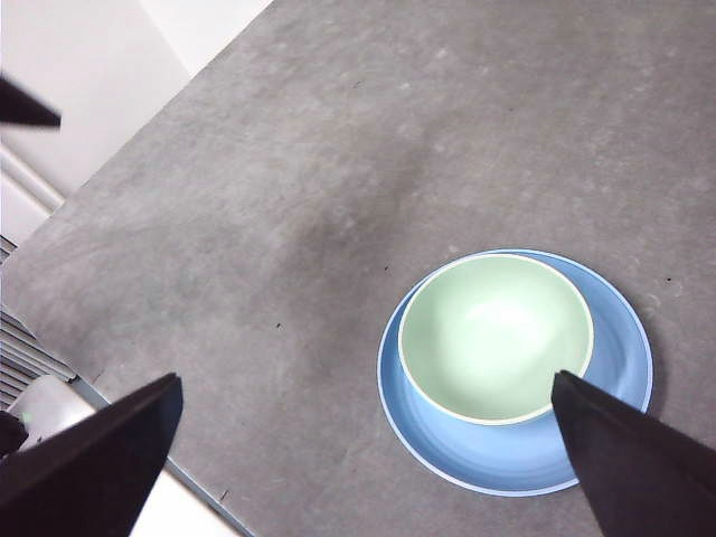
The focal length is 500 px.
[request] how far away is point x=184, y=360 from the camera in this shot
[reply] 51.5 cm
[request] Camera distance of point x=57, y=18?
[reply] 116.1 cm
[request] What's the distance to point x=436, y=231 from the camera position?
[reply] 50.5 cm
